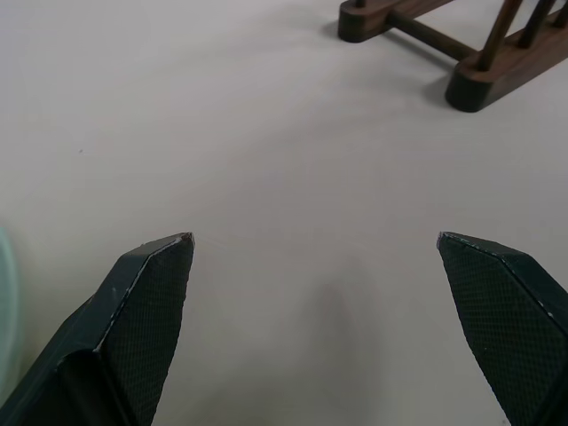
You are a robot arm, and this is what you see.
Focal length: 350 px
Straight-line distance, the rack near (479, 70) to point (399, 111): 0.045 m.
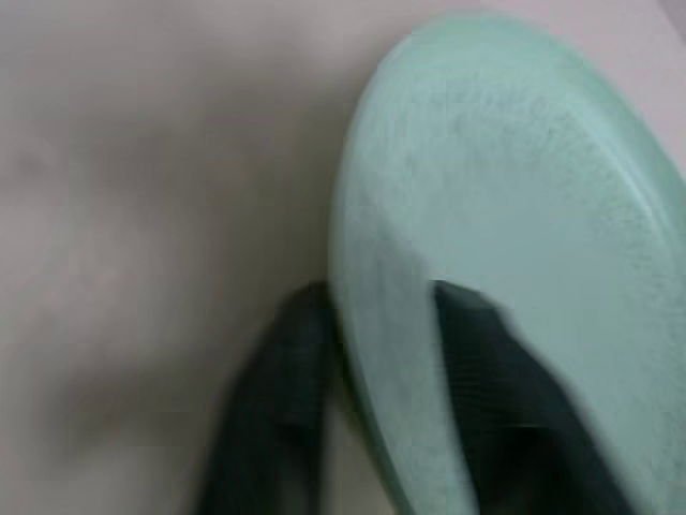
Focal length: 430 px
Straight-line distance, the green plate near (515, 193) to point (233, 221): 0.111 m.
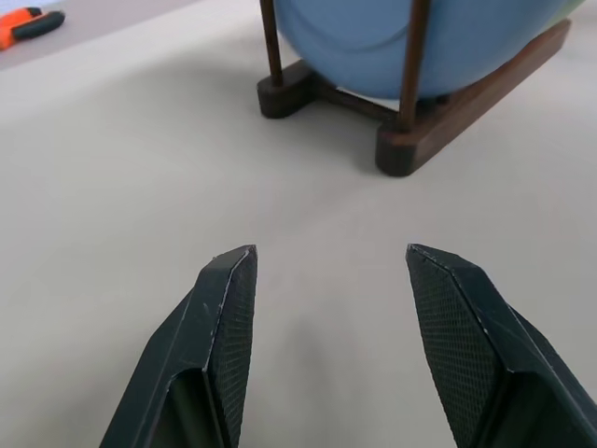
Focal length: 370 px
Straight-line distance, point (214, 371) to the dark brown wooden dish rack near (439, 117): 0.165 m.
